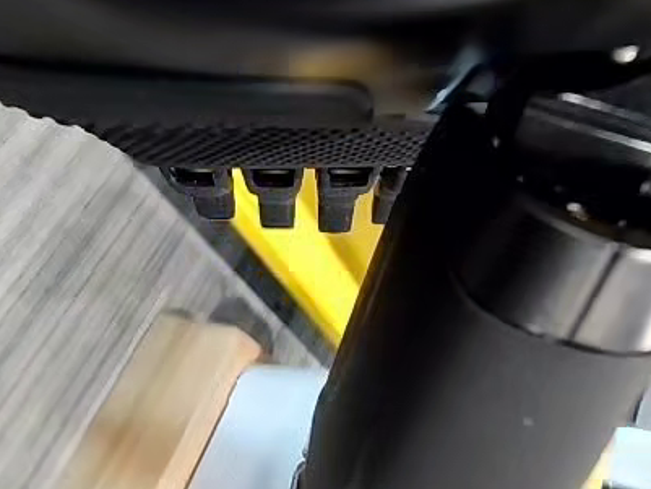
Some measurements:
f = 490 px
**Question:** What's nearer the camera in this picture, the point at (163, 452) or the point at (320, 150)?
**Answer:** point at (320, 150)

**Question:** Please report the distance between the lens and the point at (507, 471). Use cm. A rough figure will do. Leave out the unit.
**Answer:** 7

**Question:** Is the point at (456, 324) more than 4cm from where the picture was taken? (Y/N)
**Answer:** Y

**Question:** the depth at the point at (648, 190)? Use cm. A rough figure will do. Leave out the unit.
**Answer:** 6

